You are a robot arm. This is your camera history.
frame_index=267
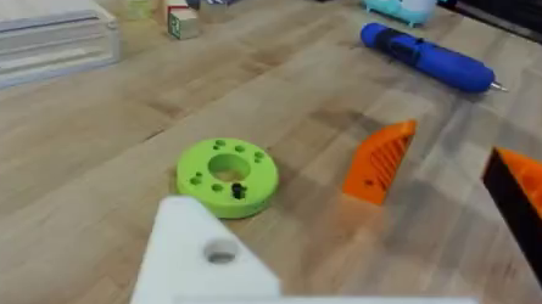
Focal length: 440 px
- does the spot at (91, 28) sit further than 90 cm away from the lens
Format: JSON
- {"answer": false}
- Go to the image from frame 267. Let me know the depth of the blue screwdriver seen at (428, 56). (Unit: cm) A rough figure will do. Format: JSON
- {"answer_cm": 63}
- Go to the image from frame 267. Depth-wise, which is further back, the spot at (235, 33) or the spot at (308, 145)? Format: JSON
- {"answer": "spot at (235, 33)"}
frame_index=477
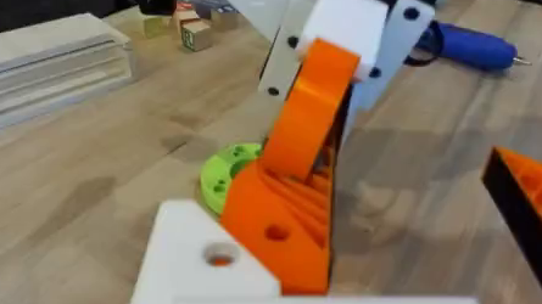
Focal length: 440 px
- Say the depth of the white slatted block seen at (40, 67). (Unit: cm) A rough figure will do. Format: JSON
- {"answer_cm": 49}
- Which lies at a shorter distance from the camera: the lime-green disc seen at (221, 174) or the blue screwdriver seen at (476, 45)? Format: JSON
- {"answer": "lime-green disc"}
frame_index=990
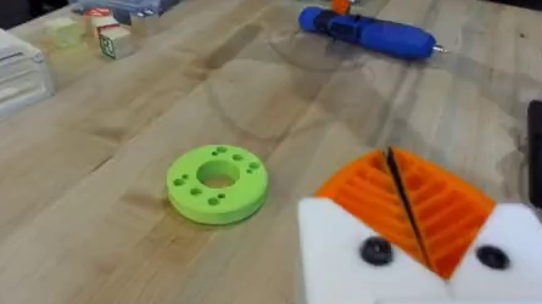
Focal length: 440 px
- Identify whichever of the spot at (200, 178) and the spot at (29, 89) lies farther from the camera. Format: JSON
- {"answer": "spot at (29, 89)"}
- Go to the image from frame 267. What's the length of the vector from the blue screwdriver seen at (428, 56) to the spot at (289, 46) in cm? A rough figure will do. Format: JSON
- {"answer_cm": 20}
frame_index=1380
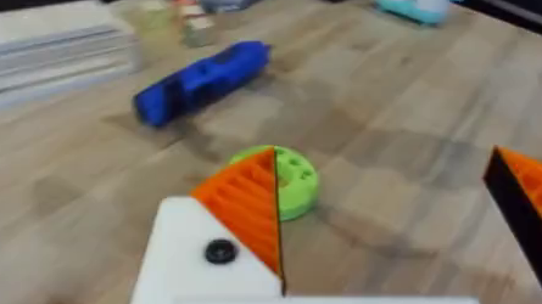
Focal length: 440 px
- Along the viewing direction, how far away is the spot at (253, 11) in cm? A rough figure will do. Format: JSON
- {"answer_cm": 75}
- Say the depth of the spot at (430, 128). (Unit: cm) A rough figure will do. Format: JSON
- {"answer_cm": 56}
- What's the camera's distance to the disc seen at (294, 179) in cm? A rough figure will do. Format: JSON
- {"answer_cm": 42}
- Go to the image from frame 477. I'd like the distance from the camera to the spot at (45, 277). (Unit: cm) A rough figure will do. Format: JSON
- {"answer_cm": 33}
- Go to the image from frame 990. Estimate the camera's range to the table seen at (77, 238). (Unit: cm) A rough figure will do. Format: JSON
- {"answer_cm": 35}
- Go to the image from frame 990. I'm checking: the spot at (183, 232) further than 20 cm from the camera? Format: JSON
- {"answer": true}
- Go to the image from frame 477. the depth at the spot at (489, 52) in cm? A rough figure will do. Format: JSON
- {"answer_cm": 59}
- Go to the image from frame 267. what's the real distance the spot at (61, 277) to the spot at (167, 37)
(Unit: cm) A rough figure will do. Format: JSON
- {"answer_cm": 38}
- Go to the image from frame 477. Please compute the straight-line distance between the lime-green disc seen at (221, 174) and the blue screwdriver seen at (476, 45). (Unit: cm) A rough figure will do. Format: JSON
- {"answer_cm": 41}
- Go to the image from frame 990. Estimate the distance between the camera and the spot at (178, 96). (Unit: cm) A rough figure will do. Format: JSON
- {"answer_cm": 52}
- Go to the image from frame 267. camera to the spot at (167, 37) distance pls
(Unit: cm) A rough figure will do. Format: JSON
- {"answer_cm": 60}
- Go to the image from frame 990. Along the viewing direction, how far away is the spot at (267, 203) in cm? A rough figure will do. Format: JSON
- {"answer_cm": 39}
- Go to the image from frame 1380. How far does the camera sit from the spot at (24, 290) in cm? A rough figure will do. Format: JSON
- {"answer_cm": 33}
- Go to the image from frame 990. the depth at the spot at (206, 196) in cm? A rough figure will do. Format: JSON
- {"answer_cm": 37}
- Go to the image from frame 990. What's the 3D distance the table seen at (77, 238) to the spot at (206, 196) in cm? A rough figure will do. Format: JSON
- {"answer_cm": 11}
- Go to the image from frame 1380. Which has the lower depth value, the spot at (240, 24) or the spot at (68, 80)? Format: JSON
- {"answer": "spot at (68, 80)"}
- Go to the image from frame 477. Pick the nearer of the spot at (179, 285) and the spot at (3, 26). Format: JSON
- {"answer": "spot at (179, 285)"}
